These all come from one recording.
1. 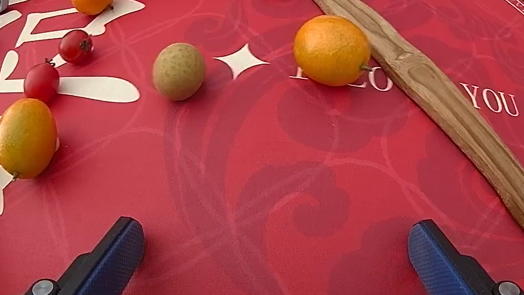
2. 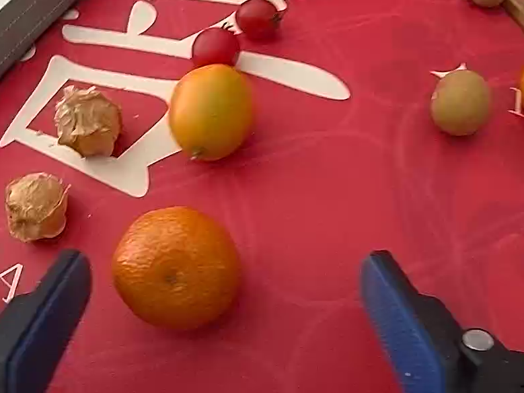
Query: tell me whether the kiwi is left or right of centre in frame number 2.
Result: Right
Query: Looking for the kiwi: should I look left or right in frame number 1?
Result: Left
